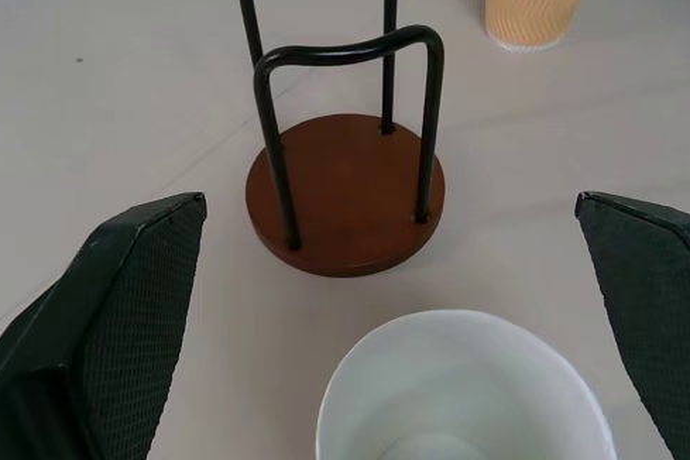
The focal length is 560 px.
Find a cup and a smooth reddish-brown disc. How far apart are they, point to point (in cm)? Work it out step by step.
Cup: pixel (452, 407), depth: about 18.8 cm
Smooth reddish-brown disc: pixel (352, 174), depth: about 30.1 cm
Gap across the image: about 8.4 cm
Depth gap = 30.1 - 18.8 = 11.3 cm
Straight-line distance = sqrt(gap across the image^2 + depth gap^2) = sqrt(8.4^2 + 11.3^2) = 14.1 cm
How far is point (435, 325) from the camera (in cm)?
16.4
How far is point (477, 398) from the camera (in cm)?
18.0
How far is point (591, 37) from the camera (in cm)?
37.8
